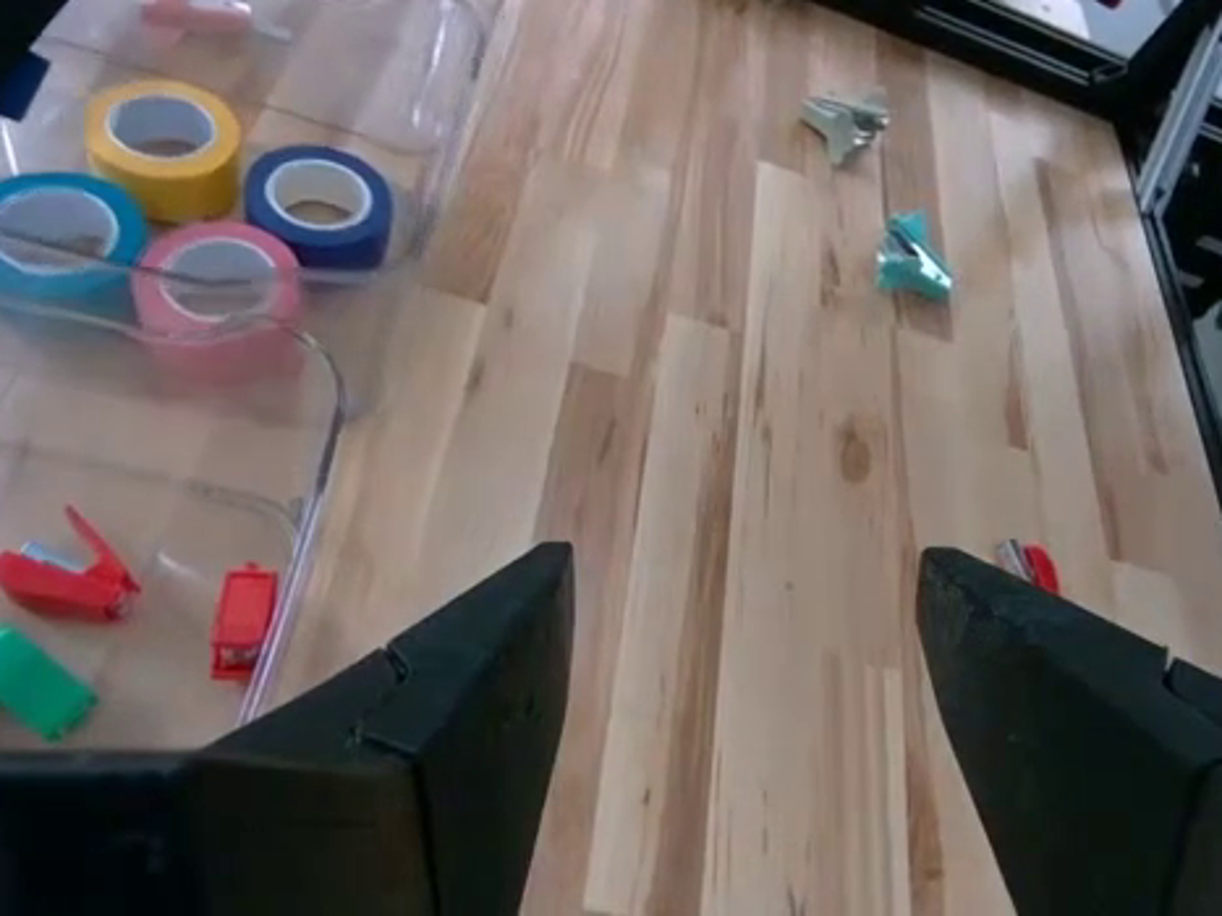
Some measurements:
Q: Cropping away the half of the image with the pink roll near x=213, y=312, which half would be kept, right or left?
(A) left
(B) right
A: (B)
Q: Sorting the yellow roll near x=160, y=132 and the pink roll near x=213, y=312 by pixel row counted from the top, smallest first, which ends up first in the list: the yellow roll near x=160, y=132 or the pink roll near x=213, y=312?
(A) the yellow roll
(B) the pink roll
A: (A)
